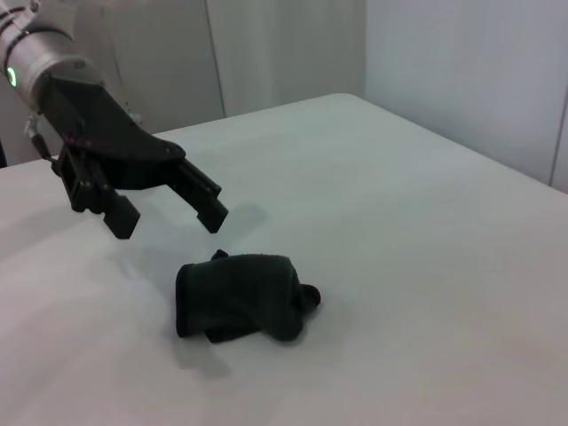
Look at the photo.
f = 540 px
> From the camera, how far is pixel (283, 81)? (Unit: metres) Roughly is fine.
1.47 metres
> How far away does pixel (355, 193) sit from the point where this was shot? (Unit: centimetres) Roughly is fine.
58 centimetres
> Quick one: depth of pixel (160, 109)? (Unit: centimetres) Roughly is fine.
188 centimetres
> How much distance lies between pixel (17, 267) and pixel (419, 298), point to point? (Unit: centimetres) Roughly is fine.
36 centimetres
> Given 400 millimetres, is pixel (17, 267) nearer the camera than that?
nope
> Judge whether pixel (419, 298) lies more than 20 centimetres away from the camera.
yep
